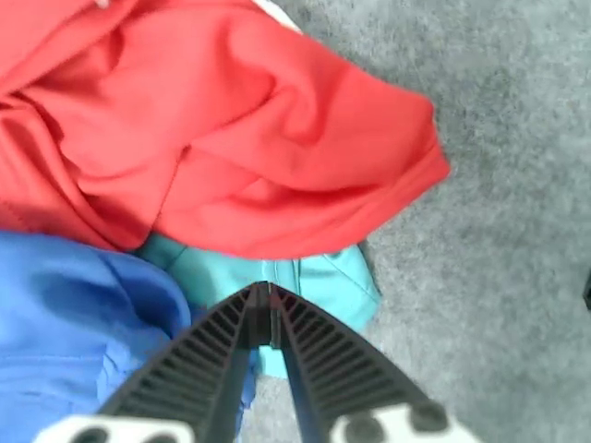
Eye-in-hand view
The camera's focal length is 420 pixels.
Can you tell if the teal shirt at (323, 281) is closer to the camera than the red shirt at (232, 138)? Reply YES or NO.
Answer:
NO.
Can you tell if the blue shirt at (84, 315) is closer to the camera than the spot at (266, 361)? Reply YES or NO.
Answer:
YES.
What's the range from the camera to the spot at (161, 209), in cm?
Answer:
About 16.5cm.
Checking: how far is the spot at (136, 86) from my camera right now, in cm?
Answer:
It's 15.2cm away.
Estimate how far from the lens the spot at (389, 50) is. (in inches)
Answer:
It's about 8.4in away.
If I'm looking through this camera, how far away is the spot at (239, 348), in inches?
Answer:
Approximately 4.1in.
